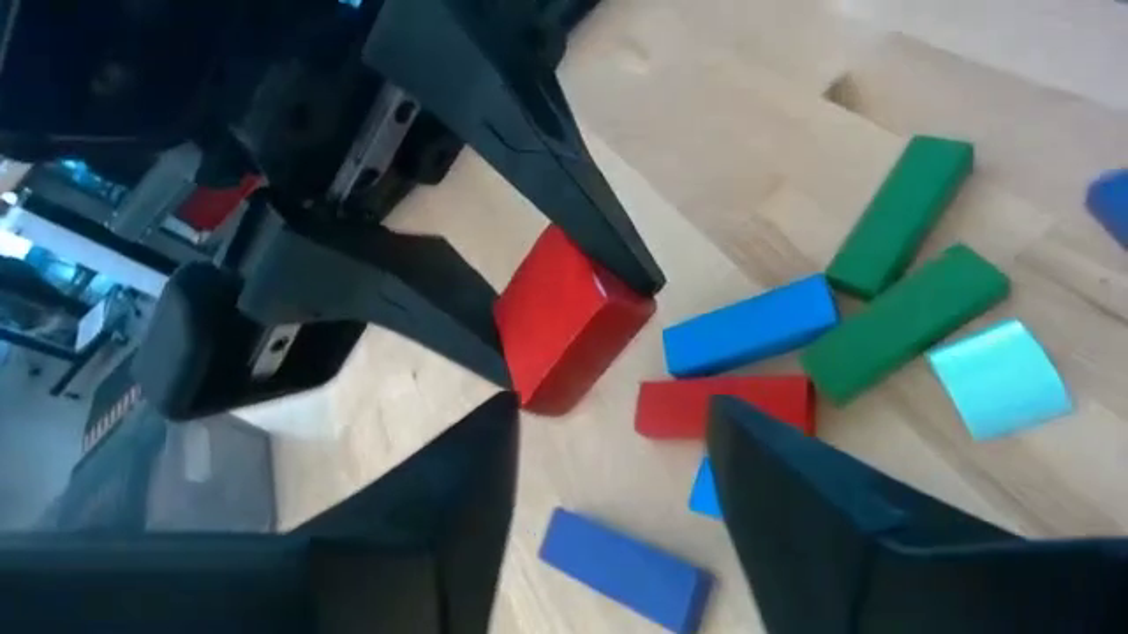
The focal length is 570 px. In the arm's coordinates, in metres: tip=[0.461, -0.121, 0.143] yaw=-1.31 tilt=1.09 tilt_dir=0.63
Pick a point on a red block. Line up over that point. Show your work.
Red block: at (568, 321)
Where the gripper would land: (824, 568)
Offset right in the image ≈ -0.003 m
Offset up in the image ≈ 0.018 m
Image right, in the arm's axes = (cos(yaw), sin(yaw)) = (cos(-1.31), sin(-1.31)) = (0.258, -0.966)
Image up, in the arm's axes = (-sin(yaw), cos(yaw)) = (0.966, 0.258)
Move = offset right × image right + offset up × image up = -0.003 × (0.258, -0.966) + 0.018 × (0.966, 0.258) = (0.017, 0.008) m
New position = tip + move = (0.461, -0.121) + (0.017, 0.008) = (0.478, -0.113) m
Length of the move = √(0.017² + 0.008²) = 0.019 m
Lined up before the move (within 0.02 m)? 0.019 < 0.02, so yes
